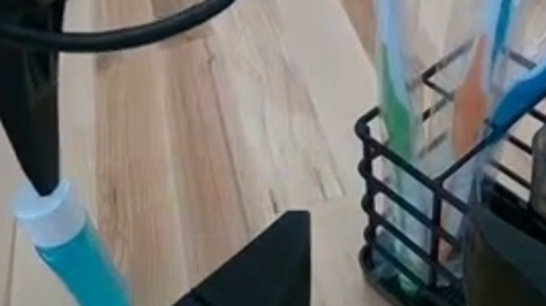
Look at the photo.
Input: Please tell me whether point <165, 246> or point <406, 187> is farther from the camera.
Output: Point <165, 246>, by depth.
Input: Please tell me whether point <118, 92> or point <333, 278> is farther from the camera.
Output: Point <118, 92>, by depth.
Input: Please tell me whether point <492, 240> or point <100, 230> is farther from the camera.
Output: Point <100, 230>, by depth.
